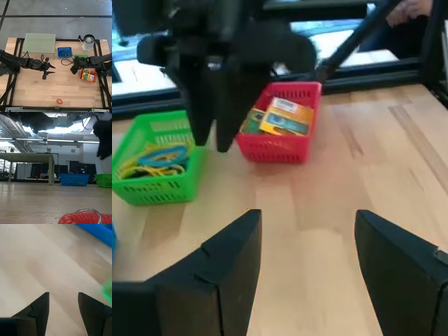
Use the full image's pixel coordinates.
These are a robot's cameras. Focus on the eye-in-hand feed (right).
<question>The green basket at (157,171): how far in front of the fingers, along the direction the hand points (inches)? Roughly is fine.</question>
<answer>Around 10 inches to go.</answer>
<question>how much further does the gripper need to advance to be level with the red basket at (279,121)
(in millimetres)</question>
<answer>344 millimetres ahead.</answer>
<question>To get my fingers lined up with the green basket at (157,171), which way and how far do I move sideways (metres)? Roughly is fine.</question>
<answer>It's 0.16 metres to the left.</answer>
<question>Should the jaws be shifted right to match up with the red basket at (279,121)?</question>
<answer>no</answer>
